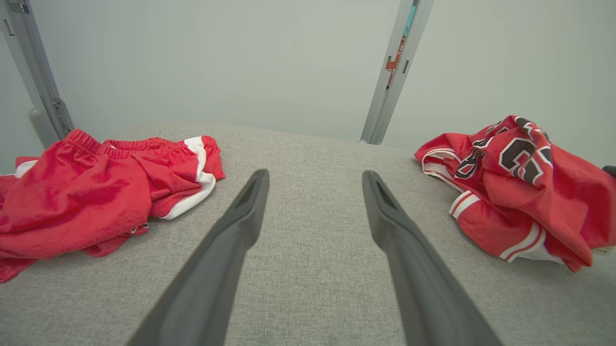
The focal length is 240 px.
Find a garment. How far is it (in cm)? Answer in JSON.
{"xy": [533, 208], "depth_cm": 19.9}
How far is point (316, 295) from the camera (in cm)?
19.1
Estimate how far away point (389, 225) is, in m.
0.077
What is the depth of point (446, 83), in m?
0.677
